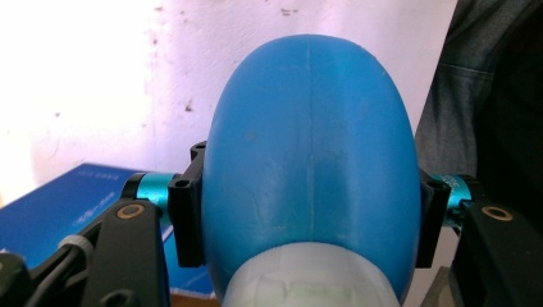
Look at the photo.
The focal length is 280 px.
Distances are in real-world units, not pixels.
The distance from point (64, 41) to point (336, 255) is 35.4 cm.
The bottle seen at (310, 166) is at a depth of 6.9 cm.
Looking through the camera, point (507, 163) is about 31.9 cm away.
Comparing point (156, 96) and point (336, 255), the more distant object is point (156, 96).
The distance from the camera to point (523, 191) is 31.8 cm.
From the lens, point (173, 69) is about 29.6 cm away.
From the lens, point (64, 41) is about 28.9 cm away.
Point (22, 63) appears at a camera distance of 29.9 cm.
